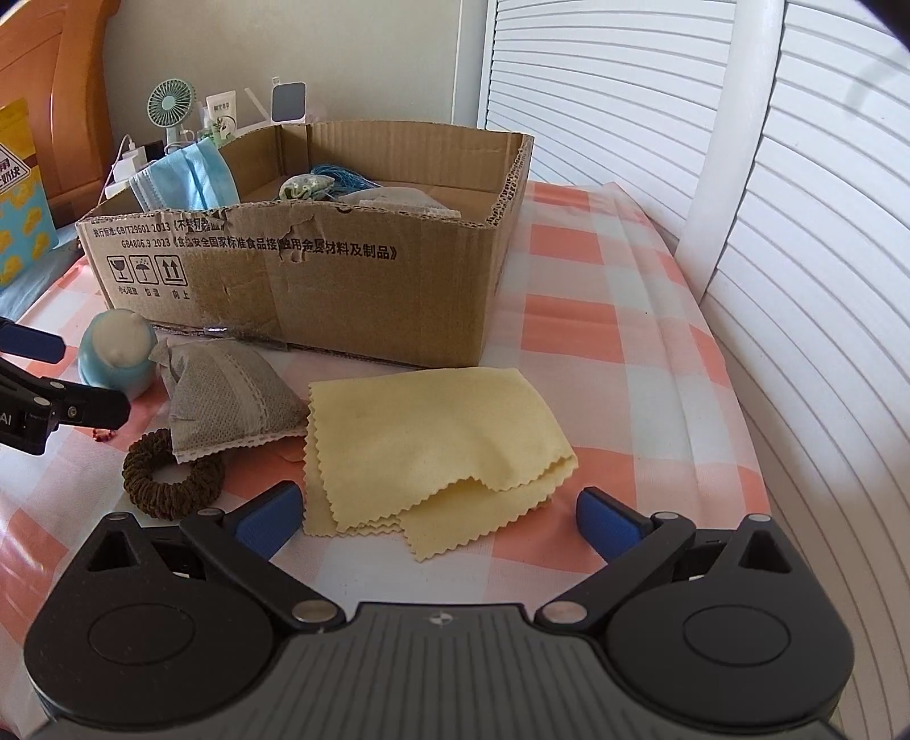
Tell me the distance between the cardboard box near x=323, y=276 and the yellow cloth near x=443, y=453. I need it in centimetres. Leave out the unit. 8.9
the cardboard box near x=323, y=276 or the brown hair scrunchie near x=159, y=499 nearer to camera brown hair scrunchie
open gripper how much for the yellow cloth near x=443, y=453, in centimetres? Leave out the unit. 10.0
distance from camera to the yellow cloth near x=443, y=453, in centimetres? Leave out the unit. 15.6
